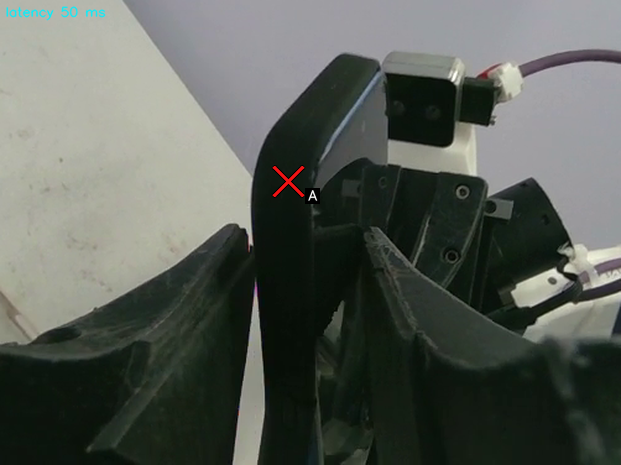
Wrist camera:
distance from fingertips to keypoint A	2.0 inches
